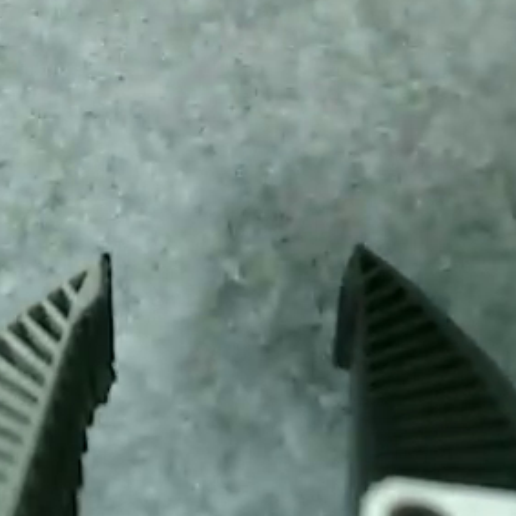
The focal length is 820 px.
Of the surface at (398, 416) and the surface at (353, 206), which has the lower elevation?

surface at (353, 206)

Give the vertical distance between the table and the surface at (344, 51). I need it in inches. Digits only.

0.0

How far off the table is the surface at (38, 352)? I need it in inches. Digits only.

2.2

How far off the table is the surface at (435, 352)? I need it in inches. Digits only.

1.6

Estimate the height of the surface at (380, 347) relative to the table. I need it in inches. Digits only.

1.6

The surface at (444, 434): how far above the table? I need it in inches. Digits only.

2.1

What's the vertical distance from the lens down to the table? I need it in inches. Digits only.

5.9

